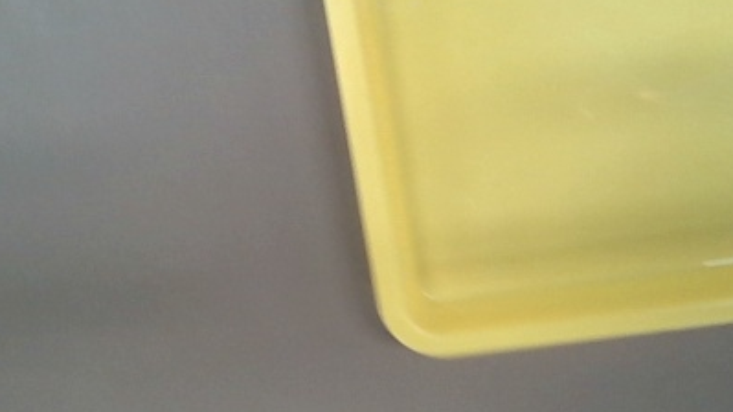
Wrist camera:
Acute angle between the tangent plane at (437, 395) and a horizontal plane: 0 degrees
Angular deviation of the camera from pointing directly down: 17 degrees
